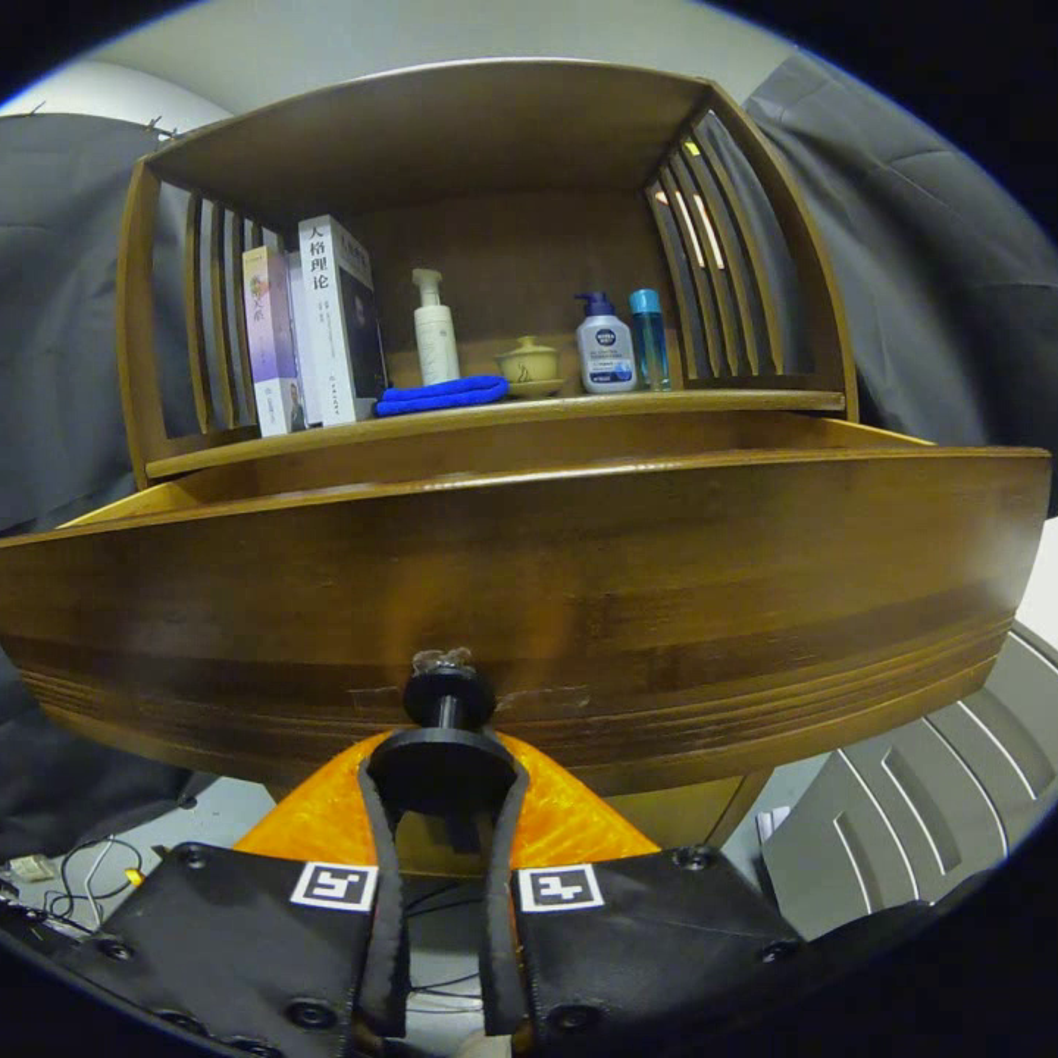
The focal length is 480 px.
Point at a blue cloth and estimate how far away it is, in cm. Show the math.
Pixel: (468, 391)
Opposite edges: (377, 404), (508, 385)
Span in pixels = √((508 − 377)² + (404 − 385)²) = 132 px
Physical span ≈ 13.5 cm
Distance = focal length × physical span ÷ span in pixels = 480 × 13.5 ÷ 132 = 49.1 cm
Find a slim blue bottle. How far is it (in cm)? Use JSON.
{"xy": [644, 303], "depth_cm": 46.1}
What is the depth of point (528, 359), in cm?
50.3
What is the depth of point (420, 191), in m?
0.487
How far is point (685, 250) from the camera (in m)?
0.426
